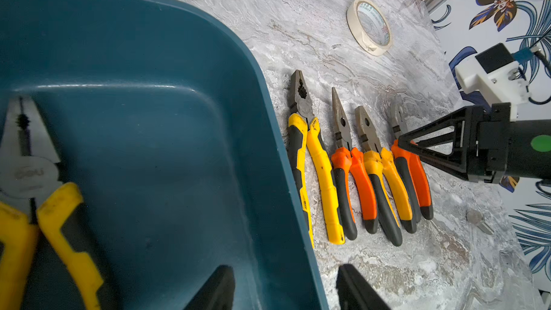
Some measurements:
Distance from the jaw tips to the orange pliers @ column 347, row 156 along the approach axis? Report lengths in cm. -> roughly 13.6 cm
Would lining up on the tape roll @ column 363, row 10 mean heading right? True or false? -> true
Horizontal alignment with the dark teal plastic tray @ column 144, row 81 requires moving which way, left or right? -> left
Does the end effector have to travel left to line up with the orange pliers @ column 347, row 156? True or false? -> false
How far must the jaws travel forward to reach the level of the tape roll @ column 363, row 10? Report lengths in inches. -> roughly 14.6 in
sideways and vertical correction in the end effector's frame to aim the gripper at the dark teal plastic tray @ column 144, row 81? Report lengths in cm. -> 10.6 cm left, then 7.1 cm up
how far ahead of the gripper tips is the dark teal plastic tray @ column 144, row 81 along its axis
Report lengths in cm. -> roughly 9.8 cm
